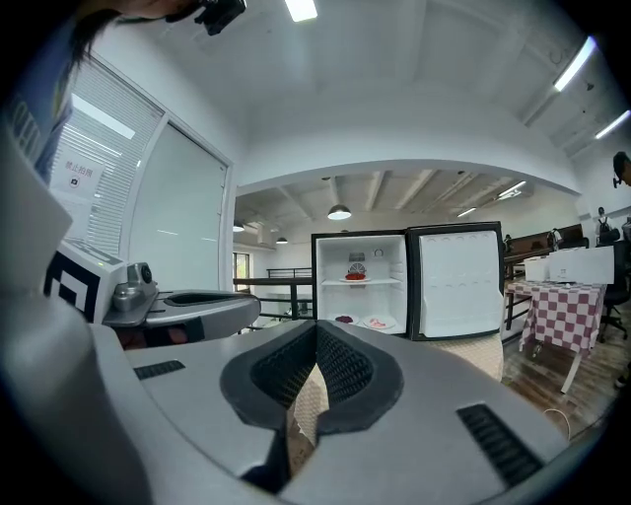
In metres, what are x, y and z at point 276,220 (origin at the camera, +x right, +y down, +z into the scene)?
(-1.342, -0.974, 4.773)

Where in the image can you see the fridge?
(360, 286)

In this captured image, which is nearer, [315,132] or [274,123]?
[315,132]

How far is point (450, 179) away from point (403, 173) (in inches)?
49.61

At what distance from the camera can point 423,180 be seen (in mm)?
3235

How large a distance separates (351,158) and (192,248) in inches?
73.52

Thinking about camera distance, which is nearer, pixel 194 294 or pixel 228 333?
pixel 228 333

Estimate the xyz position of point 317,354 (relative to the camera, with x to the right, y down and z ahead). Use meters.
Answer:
(0.000, 0.075, 0.095)

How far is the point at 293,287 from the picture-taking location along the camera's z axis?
156.1cm

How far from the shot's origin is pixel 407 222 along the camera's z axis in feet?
15.265

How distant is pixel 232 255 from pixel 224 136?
151.4 centimetres

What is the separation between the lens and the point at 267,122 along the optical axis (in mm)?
1829

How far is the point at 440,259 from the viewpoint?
476 mm

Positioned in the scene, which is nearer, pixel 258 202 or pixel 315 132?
pixel 315 132

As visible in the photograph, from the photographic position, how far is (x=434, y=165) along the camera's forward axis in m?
1.338

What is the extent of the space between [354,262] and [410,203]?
4782 mm

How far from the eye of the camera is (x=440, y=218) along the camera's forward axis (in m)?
4.344

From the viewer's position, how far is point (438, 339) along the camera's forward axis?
1.428 ft
